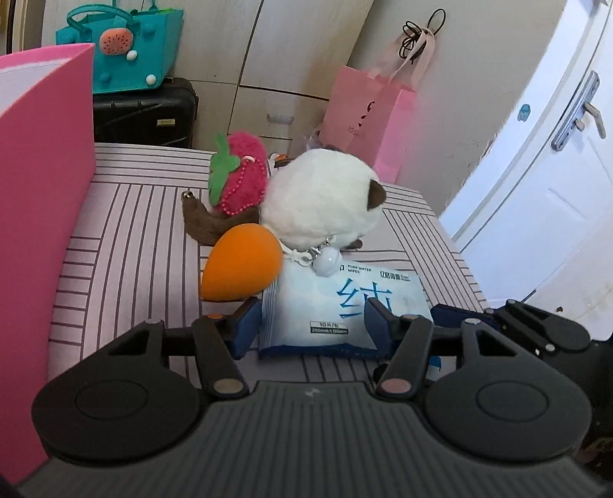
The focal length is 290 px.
Query: Assess: is the white plush located at x=316, y=197 narrow enough for a finger spread of 5 in?
[a] No
[b] Yes
Result: [b]
Query: To put the black suitcase located at x=160, y=116 where the white plush located at x=316, y=197 is, should it go right or left in the photo?
[a] left
[b] right
Result: [b]
Query: Does the black suitcase located at x=160, y=116 lie farther from the camera than the white plush located at x=316, y=197, or closer to it?
[a] farther
[b] closer
Result: [a]
